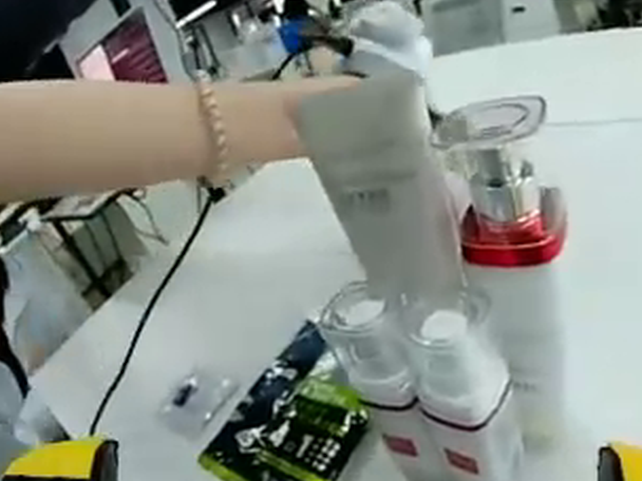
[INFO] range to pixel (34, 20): 0.705 meters
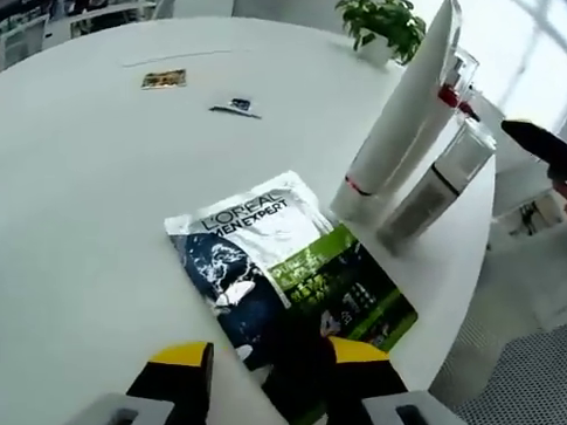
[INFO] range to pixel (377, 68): 0.738 meters
